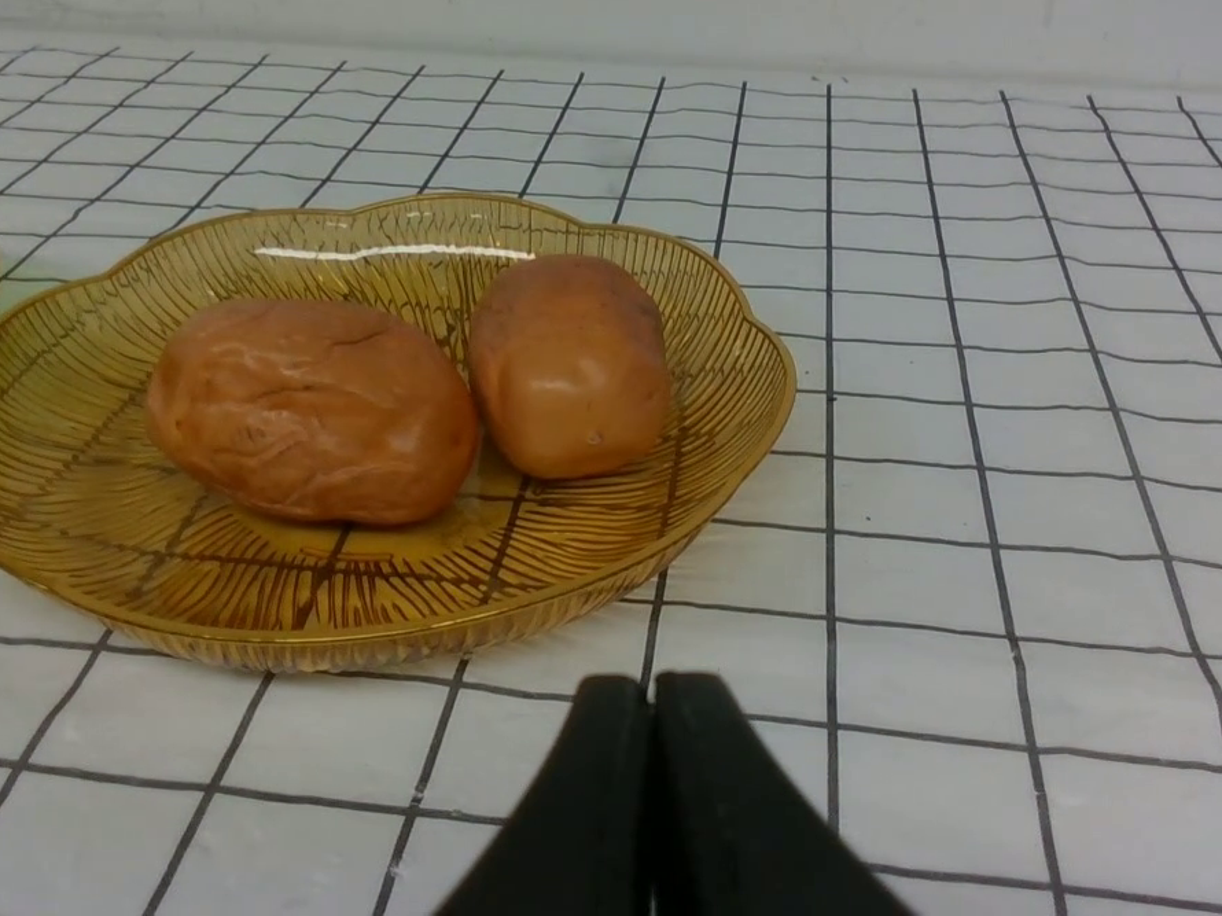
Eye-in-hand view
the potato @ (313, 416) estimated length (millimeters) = 92
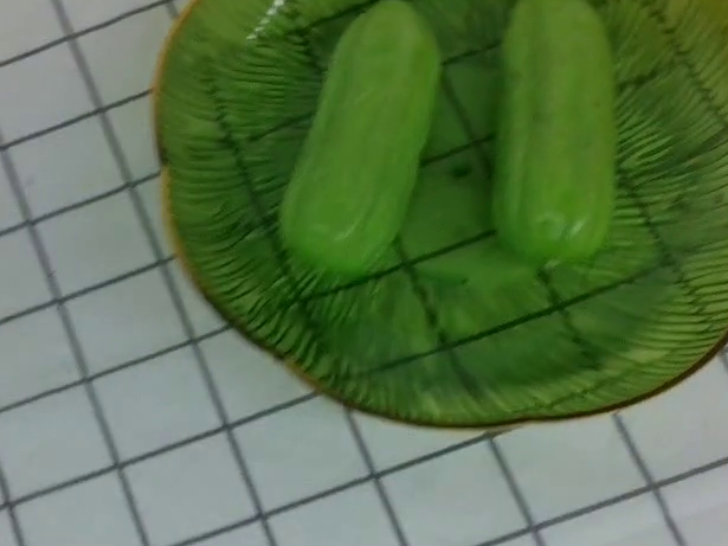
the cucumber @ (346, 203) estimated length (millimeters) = 115
